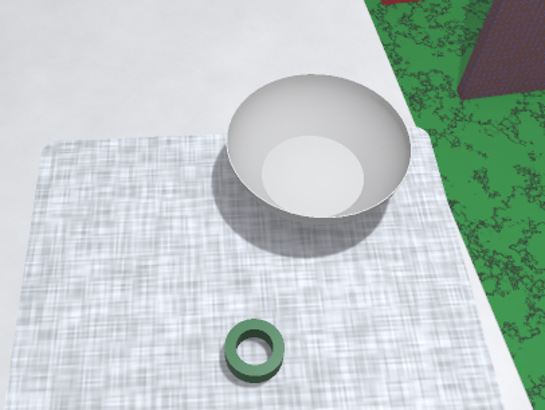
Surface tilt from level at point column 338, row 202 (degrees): 0
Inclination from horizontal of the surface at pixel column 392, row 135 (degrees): 64
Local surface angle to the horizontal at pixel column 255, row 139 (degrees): 50
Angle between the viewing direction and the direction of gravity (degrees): 34
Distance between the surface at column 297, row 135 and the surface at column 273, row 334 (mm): 236
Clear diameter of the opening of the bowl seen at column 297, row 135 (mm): 175
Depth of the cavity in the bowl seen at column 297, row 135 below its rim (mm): 56
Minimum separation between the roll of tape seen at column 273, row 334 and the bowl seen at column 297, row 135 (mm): 95
